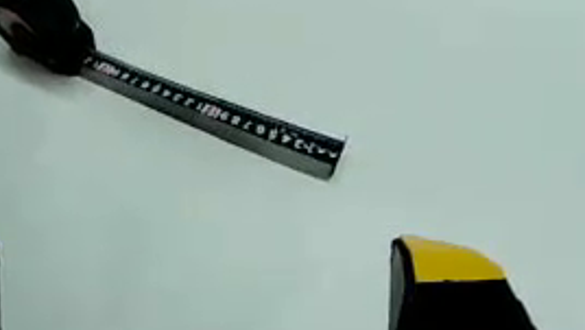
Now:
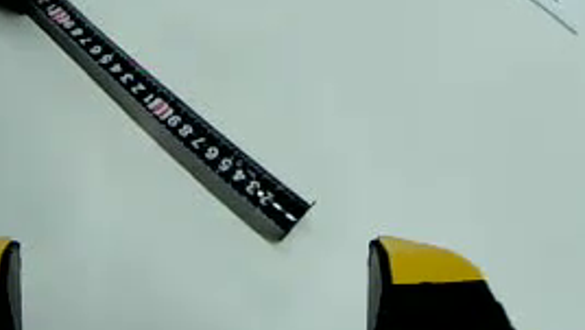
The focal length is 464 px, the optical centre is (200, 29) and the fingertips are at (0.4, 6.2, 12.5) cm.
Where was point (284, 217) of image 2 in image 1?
[329, 156]
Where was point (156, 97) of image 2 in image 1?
[204, 103]
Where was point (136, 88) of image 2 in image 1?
[187, 102]
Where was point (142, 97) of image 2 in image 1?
[195, 107]
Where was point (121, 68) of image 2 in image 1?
[170, 92]
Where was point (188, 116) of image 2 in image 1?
[234, 109]
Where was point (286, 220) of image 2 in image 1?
[331, 158]
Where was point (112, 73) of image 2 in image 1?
[165, 97]
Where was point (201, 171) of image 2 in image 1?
[258, 145]
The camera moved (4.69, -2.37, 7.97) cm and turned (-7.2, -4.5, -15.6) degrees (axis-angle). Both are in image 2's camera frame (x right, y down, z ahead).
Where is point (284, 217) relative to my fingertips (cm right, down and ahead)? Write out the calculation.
Same point in image 1: (329, 156)
Lens distortion: significant, but it mostly cancels in the depth
Corrected for the turn = (329, 156) rotated by (7.2, 4.5, 15.6) degrees = (333, 132)
Parallax in y = 132 − 217 = -85 px
Pixels from centre = 132 − 29 = 103 px
Depth = (focal length × move down − pixels from centre × move ahead) / parallax = (464 × (-2.37) − 103 × 7.97) / (-85) = (-1099.68 − 820.91) / (-85) = -1920.59 / (-85) = 22.6 cm
Right of the camera ≈ 4.4 cm
Down from the camera ≈ 9.8 cm
From the fingertips = (right, down, depth) − fingertips = (4.4, 9.8, 22.6) − (0.4, 6.2, 12.5) = (4.0, 3.6, 10.1) cm
Is that point where the fingertips would close? no
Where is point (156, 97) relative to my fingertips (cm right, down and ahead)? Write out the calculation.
Same point in image 1: (204, 103)
Lens distortion: small
Corrected for the turn = (204, 103) rotated by (7.2, 4.5, 15.6) degrees = (228, 48)
Parallax in x = 228 − 156 = 72 px
Pixels from centre = 228 − 200 = 28 px
Depth = (focal length × move right − pixels from centre × move ahead) / parallax = (464 × 4.69 − 28 × 7.97) / 72 = (2176.16 − 223.16) / 72 = 1953 / 72 = 27.1 cm
Right of the camera = (x − centre x) × depth / focal length = (156 − 200) × 27.1 / 464 = -2.6 cm
Down from the camera = (y − centre y) × depth / focal length = (97 − 29) × 27.1 / 464 = 4.0 cm
From the fingertips = (right, down, depth) − fingertips = (-2.6, 4.0, 27.1) − (0.4, 6.2, 12.5) = (-3.0, -2.2, 14.6) cm
Is that point where the fingertips would close? no
